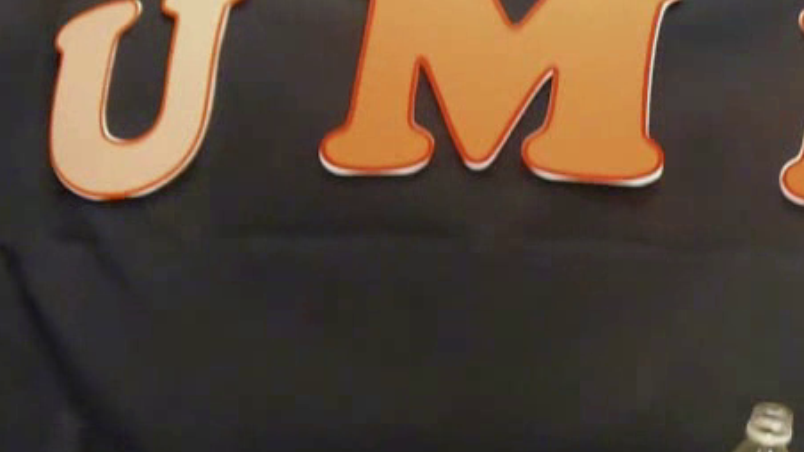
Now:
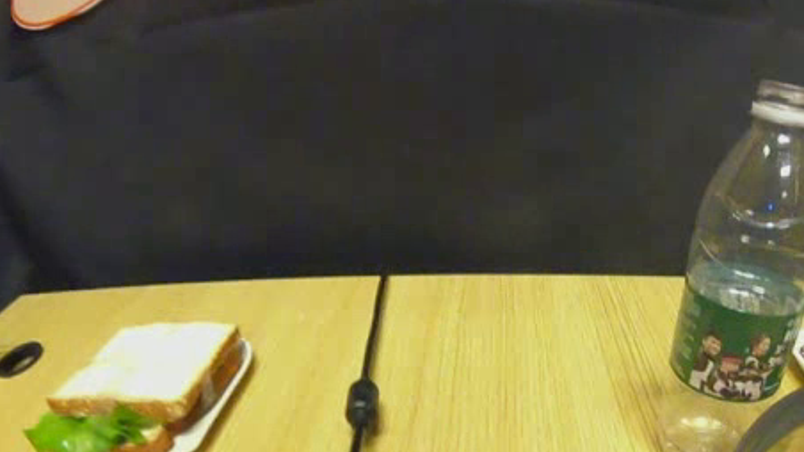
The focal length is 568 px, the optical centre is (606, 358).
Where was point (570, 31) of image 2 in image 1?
[592, 281]
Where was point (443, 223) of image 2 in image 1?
[489, 435]
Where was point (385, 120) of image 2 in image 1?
[440, 354]
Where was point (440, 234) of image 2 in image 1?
[486, 445]
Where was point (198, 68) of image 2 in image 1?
[268, 291]
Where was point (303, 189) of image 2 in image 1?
[368, 405]
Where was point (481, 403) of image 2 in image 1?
out of view
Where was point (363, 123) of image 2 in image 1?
[422, 356]
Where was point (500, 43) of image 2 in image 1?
[536, 293]
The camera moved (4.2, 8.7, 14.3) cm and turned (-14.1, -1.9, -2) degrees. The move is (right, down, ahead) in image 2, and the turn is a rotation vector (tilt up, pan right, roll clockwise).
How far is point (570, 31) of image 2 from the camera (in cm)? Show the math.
In image 1: (592, 281)
Lens distortion: too large to triangulate
Depth ~ 42.1 cm
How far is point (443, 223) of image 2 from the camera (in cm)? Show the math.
In image 1: (489, 435)
Lens distortion: too large to triangulate
Depth ~ 53.2 cm
